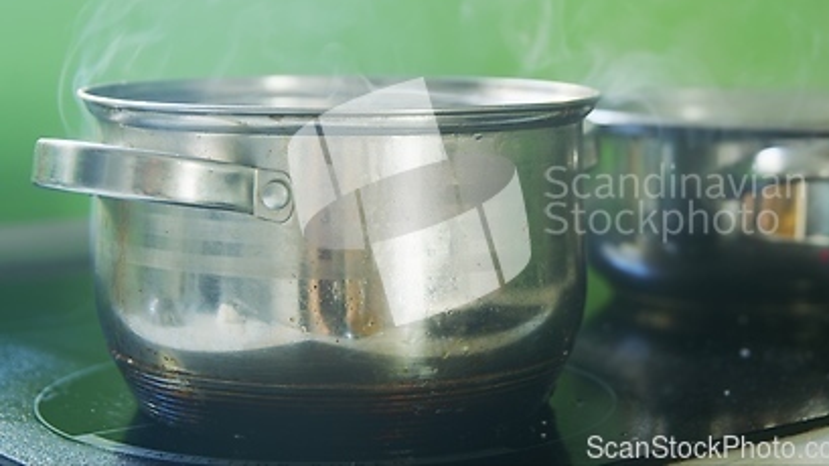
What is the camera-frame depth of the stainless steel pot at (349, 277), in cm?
90.5
